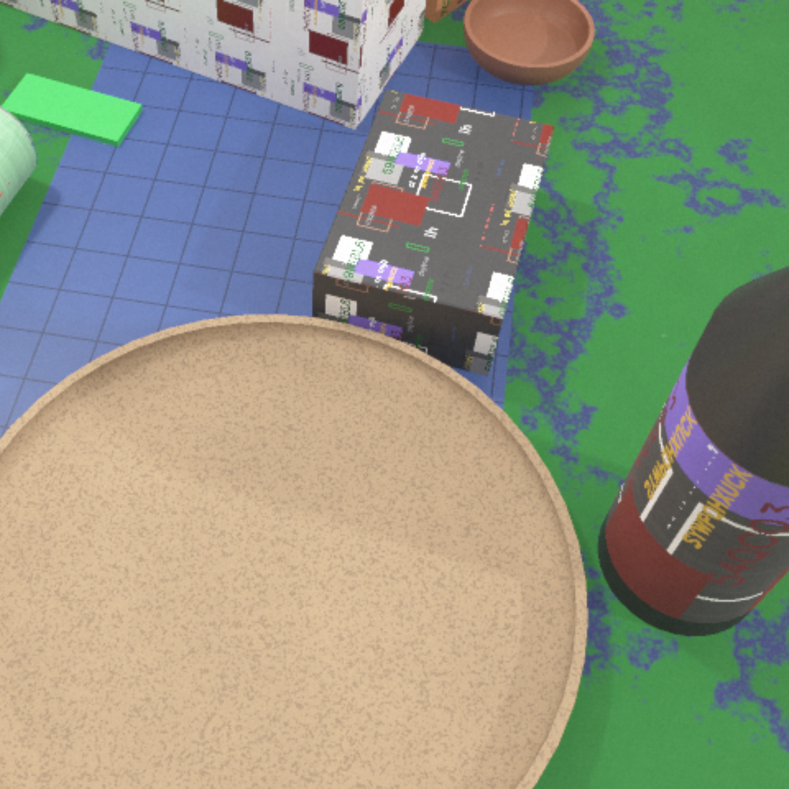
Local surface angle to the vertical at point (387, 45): 0 degrees
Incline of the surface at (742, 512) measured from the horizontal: 90 degrees
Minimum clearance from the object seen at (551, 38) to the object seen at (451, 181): 2.7 in
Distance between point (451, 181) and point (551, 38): 7.1 in
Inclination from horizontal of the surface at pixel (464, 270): 0 degrees
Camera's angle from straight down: 33 degrees
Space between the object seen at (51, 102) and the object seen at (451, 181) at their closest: 5.4 in
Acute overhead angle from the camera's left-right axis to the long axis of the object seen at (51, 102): 18 degrees
